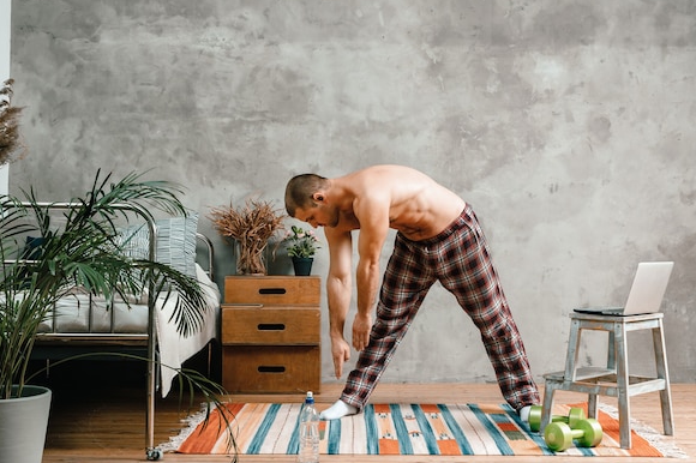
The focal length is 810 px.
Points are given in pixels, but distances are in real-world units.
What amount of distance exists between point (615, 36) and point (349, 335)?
8.08 feet

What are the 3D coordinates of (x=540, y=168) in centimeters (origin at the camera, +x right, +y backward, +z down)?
(118, -499, -39)

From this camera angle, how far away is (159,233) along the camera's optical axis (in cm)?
449

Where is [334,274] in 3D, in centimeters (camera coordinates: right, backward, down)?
(-6, -350, 18)

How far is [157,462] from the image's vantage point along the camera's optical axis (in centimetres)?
300

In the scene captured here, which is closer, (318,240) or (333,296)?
(333,296)

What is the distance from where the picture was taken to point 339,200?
342 cm

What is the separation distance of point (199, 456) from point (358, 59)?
2772mm

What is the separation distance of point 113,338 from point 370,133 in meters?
2.29

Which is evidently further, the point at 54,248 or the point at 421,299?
the point at 421,299

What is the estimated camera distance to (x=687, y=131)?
5.01 m

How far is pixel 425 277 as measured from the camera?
3.79m

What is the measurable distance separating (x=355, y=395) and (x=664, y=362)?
1.36 m

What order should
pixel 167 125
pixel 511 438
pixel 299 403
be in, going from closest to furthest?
pixel 511 438
pixel 299 403
pixel 167 125

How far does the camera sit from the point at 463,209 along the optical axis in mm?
3702

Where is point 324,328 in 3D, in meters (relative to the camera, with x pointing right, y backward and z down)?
(-0.14, -4.95, 0.59)

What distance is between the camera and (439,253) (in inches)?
143

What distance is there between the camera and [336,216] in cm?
346

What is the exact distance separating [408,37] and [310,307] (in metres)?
1.79

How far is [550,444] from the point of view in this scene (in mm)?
3145

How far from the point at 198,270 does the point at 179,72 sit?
1265mm

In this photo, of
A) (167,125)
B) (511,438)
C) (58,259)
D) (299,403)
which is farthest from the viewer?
(167,125)
